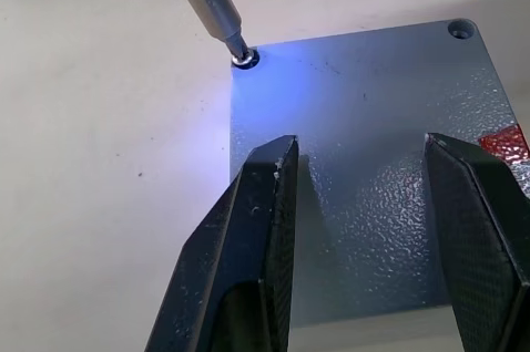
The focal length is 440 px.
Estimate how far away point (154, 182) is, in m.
0.167
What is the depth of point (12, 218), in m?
0.165
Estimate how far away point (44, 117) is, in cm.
19.0
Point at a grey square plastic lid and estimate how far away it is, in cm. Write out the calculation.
Position in the image: (359, 97)
Opposite edges: (357, 33), (396, 312)
Size in pixels = √((396 − 357)² + (312 − 33)²) = 282 px
Real size ≈ 7.0 cm
Depth = focal length × real size / size in pixels = 440 × 7.0 / 282 = 10.9 cm
